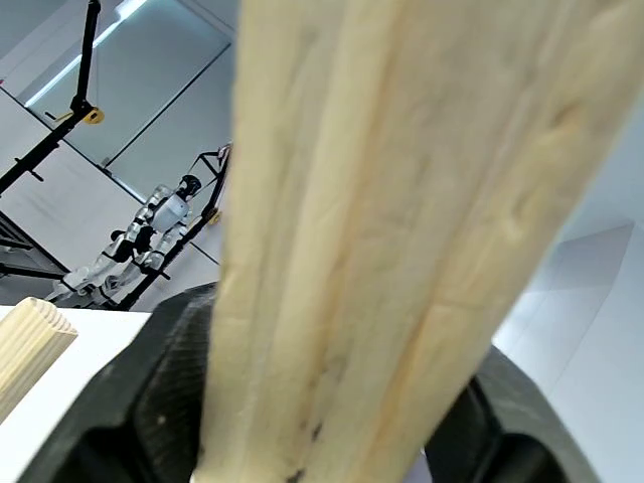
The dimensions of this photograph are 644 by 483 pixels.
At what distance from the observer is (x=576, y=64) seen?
0.050 m

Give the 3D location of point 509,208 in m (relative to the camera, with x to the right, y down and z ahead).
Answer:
(0.035, -0.010, 0.056)

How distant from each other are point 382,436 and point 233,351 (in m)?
0.036

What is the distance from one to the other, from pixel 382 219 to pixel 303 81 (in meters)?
0.028

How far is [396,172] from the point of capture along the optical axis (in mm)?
55

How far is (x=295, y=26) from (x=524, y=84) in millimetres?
40

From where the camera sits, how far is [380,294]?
0.062 metres

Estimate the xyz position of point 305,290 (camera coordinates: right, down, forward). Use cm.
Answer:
(-0.3, 0.5, 6.1)

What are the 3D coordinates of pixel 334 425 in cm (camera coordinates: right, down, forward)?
(0.3, 3.3, 6.3)

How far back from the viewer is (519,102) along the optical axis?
2.03 inches

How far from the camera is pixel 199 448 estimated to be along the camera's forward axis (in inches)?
2.61

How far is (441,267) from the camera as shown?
0.061 meters

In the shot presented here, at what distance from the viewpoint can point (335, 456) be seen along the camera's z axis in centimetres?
6.5

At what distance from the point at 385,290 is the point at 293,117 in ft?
0.120

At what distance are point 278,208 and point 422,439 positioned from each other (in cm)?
5.7

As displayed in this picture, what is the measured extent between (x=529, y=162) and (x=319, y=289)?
0.146ft

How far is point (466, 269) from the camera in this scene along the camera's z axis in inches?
2.36

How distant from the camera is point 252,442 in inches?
2.53
